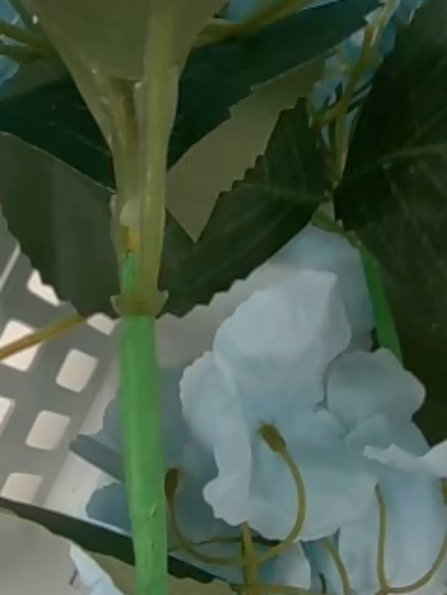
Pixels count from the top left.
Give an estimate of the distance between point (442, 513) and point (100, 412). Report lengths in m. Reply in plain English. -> Just about 0.158 meters.
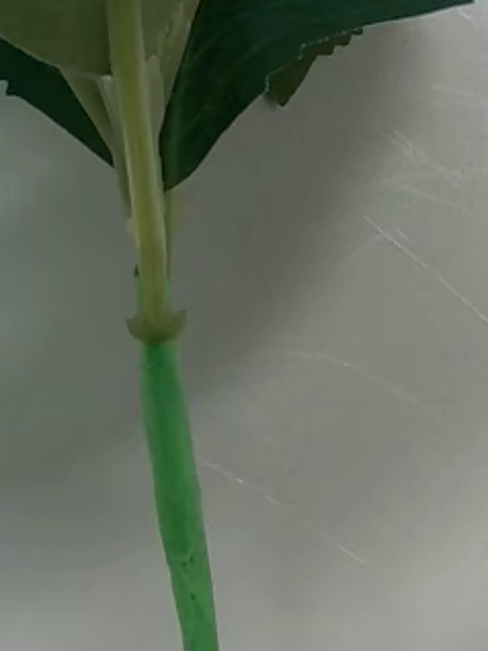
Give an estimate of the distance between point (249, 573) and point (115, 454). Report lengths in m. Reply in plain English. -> Just about 0.027 meters.
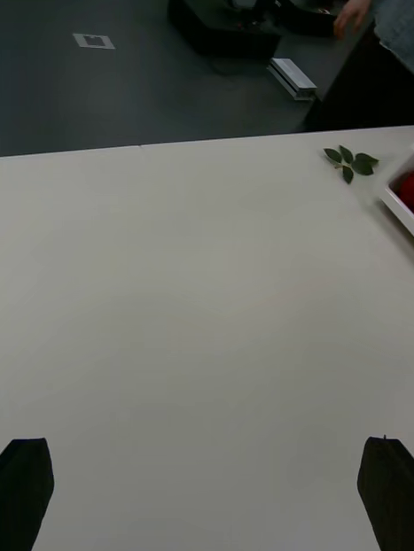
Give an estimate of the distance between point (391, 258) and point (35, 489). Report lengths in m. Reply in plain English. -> Just about 0.628 meters.
